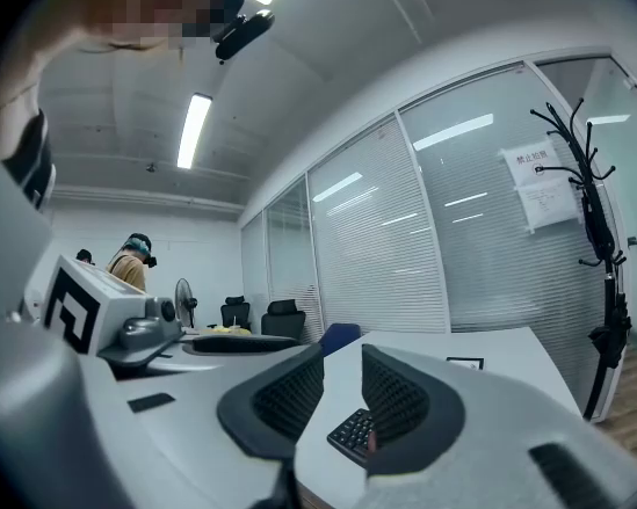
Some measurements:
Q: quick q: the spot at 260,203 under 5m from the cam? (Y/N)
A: Y
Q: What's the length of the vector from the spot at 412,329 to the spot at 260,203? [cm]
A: 276.4
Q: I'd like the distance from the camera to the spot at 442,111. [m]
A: 0.810
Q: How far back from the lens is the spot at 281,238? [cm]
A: 227.8
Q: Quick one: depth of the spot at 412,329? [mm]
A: 974
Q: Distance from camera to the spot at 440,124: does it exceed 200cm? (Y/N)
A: N
